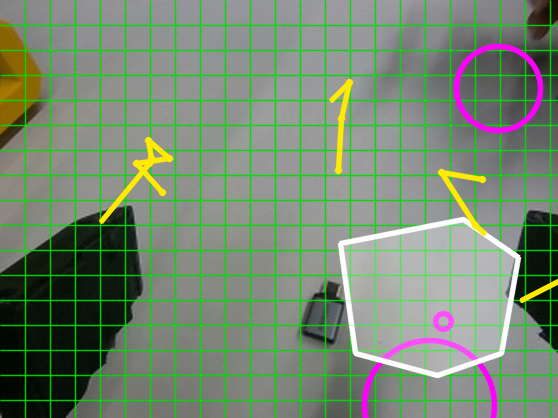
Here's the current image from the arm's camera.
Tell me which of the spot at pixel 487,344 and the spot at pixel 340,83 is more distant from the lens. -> the spot at pixel 340,83
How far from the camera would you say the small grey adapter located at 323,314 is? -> 16.2 cm
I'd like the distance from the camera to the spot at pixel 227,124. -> 23.9 cm
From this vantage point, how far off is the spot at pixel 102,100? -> 25.4 cm
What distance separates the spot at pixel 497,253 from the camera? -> 18.4 cm
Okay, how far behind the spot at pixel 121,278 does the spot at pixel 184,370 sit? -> 7.7 cm
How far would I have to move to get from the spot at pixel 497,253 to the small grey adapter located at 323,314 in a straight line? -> 9.5 cm
